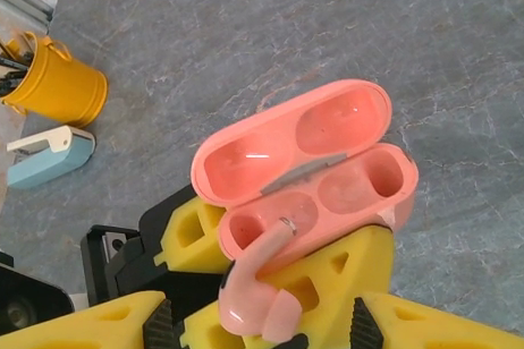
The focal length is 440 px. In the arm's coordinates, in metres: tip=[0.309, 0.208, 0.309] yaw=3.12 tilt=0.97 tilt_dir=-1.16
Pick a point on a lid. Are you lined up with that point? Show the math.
Lid: at (289, 132)
Going straight down, the gripper lands at: (316, 314)
Offset right in the picture ≈ -0.001 m
Offset up in the picture ≈ 0.047 m
Picture right, in the arm's axes = (cos(yaw), sin(yaw)) = (cos(3.12), sin(3.12)) = (-1.000, 0.022)
Picture up, in the arm's axes = (-sin(yaw), cos(yaw)) = (-0.022, -1.000)
Move = offset right × picture right + offset up × picture up = -0.001 × (-1.000, 0.022) + 0.047 × (-0.022, -1.000) = (0.000, -0.047) m
Goal = tip + move = (0.309, 0.208) + (0.000, -0.047) = (0.309, 0.161) m
Distance to move = √(0.000² + (-0.047)²) = 0.047 m
Lined up (within 0.02 m)? 0.047 ≥ 0.02, so no
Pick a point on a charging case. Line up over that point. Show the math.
Charging case: at (352, 199)
Going straight down, the gripper lands at: (316, 314)
Offset right in the picture ≈ 0.009 m
Offset up in the picture ≈ 0.030 m
Picture right, in the arm's axes = (cos(yaw), sin(yaw)) = (cos(3.12), sin(3.12)) = (-1.000, 0.022)
Picture up, in the arm's axes = (-sin(yaw), cos(yaw)) = (-0.022, -1.000)
Move = offset right × picture right + offset up × picture up = 0.009 × (-1.000, 0.022) + 0.030 × (-0.022, -1.000) = (-0.010, -0.030) m
Goal = tip + move = (0.309, 0.208) + (-0.010, -0.030) = (0.299, 0.178) m
Distance to move = √((-0.010)² + (-0.030)²) = 0.032 m
Lined up to begin with (within 0.02 m)? 0.032 ≥ 0.02, so no
